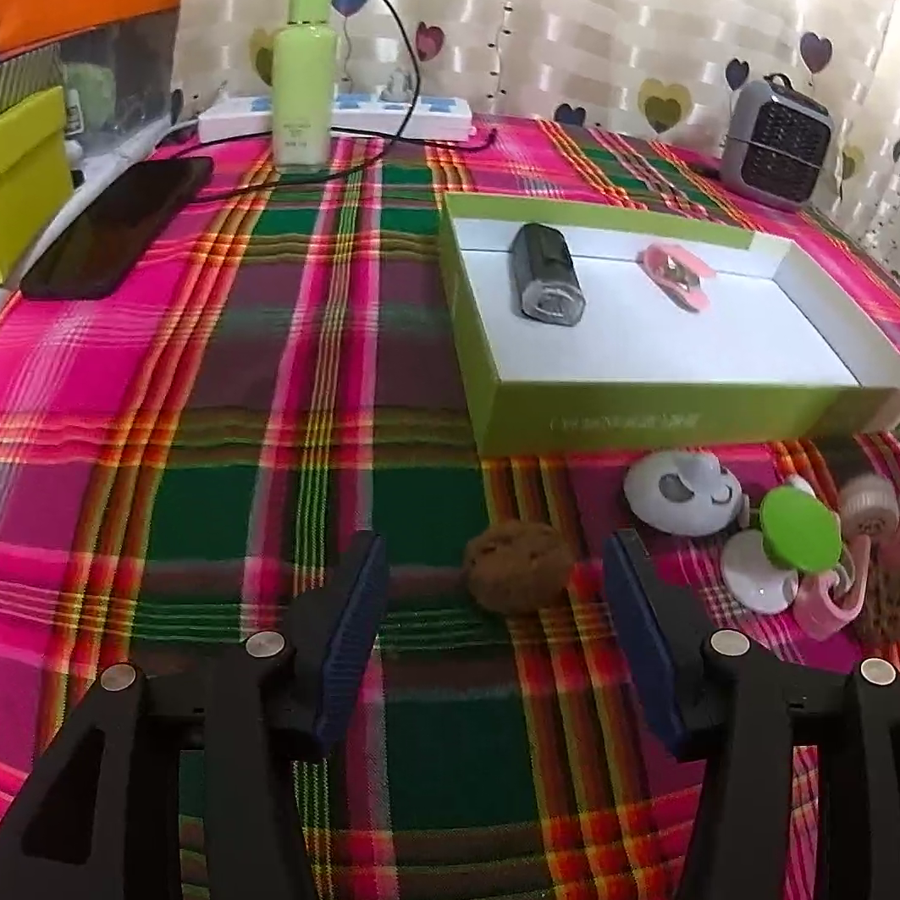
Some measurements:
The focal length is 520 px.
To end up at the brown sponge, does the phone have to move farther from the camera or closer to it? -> closer
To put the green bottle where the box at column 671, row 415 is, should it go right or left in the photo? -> right
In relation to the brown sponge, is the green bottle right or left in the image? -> left
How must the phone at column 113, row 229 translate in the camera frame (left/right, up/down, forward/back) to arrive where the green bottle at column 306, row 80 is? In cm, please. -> 10.1 to the right, 11.5 up, 4.9 forward
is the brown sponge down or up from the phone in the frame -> down
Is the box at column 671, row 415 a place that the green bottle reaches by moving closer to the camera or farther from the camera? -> closer
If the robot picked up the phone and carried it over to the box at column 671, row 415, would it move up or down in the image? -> down
